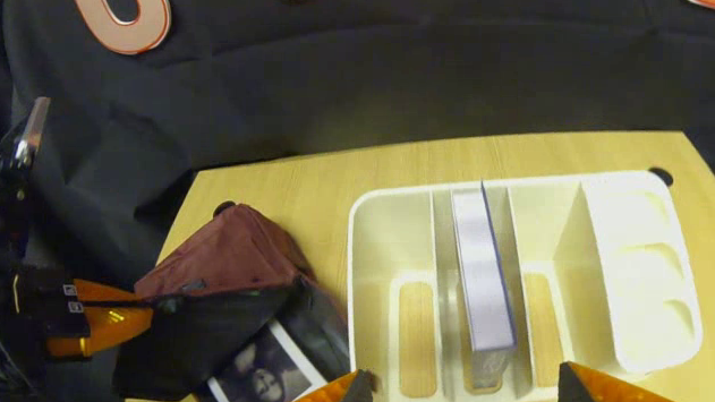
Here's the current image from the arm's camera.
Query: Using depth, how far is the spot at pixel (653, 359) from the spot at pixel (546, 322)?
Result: It's about 18.3 centimeters.
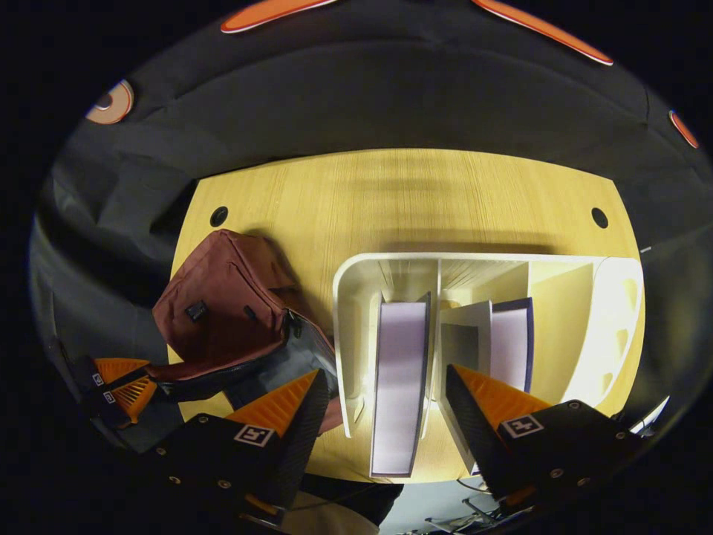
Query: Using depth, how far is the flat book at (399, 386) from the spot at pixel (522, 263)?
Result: It's about 16.3 centimeters.
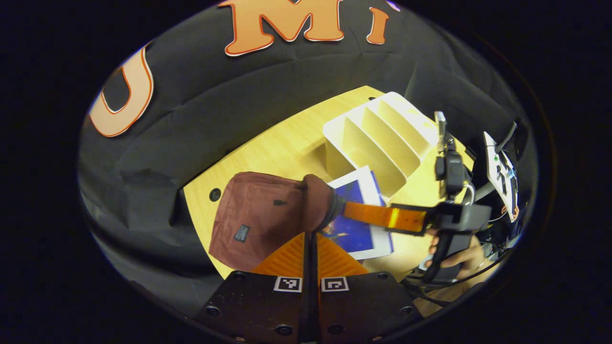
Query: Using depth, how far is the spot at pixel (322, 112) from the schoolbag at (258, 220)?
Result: It's about 54.2 centimeters.
